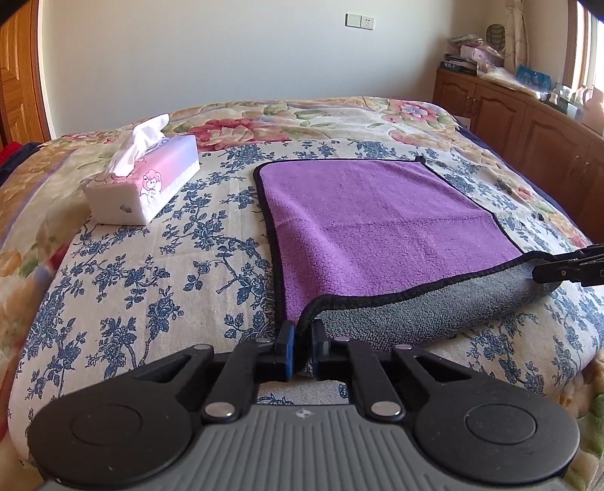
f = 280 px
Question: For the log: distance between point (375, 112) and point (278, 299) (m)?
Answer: 0.708 m.

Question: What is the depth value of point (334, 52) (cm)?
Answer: 114.1 cm.

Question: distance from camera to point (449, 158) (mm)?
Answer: 449 mm.

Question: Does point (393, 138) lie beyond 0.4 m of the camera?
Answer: Yes.

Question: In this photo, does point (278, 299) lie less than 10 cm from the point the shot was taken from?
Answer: No.

